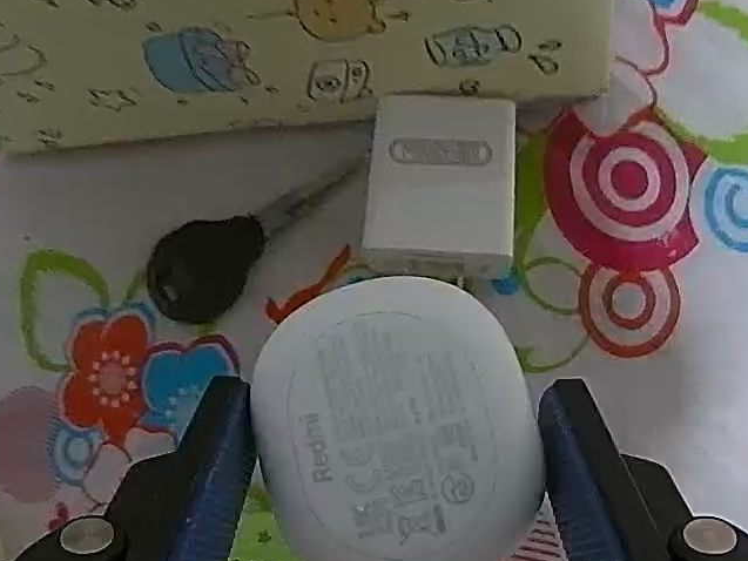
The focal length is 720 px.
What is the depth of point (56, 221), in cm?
22.5
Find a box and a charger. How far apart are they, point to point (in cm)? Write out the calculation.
Box: at (177, 13), depth ≈ 15.9 cm
Charger: at (438, 214), depth ≈ 18.8 cm
Difference in the image plane ≈ 7.8 cm
Depth difference = 18.8 − 15.9 = 2.9 cm
Straight-line distance = √(difference in the image plane² + depth difference²) = √(7.8² + 2.9²) = 8.3 cm
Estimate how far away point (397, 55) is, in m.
0.182
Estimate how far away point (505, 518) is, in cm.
10.2
